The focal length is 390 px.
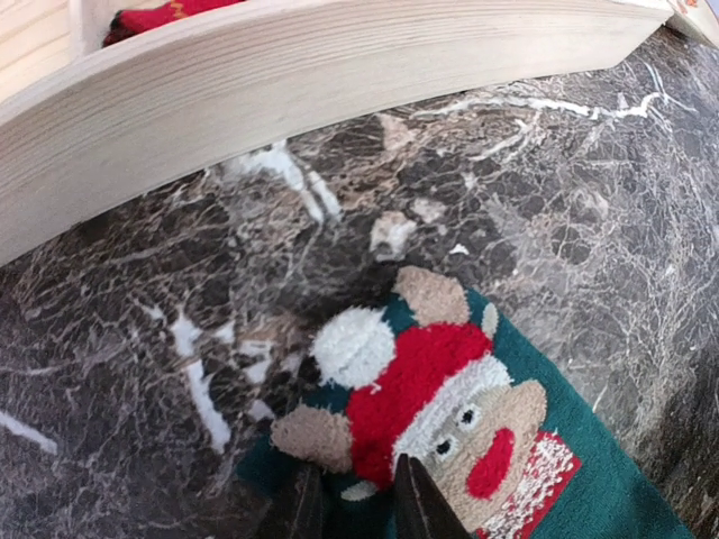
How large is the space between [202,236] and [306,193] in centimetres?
3.3

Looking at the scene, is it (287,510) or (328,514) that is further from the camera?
(328,514)

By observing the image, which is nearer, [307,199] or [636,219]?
[307,199]

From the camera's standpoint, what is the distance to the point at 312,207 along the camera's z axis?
112mm

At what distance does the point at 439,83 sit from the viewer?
120 mm

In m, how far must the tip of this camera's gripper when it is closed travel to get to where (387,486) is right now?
0.01

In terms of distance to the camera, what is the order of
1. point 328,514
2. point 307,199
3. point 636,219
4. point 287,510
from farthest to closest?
point 636,219 > point 307,199 > point 328,514 > point 287,510

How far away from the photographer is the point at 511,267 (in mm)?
120

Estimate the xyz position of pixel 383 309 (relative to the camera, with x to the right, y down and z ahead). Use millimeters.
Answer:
(9, 10, 102)

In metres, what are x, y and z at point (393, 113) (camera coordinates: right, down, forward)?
(0.015, -0.054, 0.124)

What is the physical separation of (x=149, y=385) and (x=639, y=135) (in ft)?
0.77

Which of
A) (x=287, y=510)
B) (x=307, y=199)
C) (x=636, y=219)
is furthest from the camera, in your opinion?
(x=636, y=219)

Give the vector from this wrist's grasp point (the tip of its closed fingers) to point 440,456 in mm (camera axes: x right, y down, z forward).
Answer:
(23, -1, 6)

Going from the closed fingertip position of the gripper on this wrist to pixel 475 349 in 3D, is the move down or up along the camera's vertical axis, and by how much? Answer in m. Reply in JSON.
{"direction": "up", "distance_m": 0.029}

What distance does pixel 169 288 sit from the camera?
0.10 metres

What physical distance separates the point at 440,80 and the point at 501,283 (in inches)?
2.79

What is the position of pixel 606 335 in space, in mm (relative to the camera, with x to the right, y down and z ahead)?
(96, 24, 122)

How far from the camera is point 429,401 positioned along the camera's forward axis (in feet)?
0.32

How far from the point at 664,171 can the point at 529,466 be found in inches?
6.40

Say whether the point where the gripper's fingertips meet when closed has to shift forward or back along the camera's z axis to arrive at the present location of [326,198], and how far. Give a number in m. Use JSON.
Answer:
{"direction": "forward", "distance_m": 0.023}

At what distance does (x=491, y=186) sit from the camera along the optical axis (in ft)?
0.41

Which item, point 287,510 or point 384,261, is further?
point 384,261

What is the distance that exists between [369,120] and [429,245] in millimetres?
46

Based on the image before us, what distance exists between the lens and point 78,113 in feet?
0.20

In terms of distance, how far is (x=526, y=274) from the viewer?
12.0cm

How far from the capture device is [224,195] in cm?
10.8

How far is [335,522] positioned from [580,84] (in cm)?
20.5
